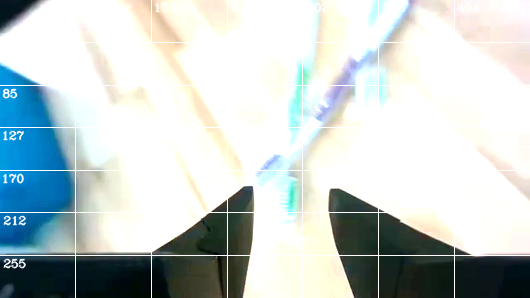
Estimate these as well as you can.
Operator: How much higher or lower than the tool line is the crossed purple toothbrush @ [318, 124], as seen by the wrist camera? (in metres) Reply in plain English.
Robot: I'd say 0.006 m up.
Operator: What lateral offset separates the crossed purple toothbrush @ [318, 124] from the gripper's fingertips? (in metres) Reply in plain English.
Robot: Close to 0.028 m to the right.
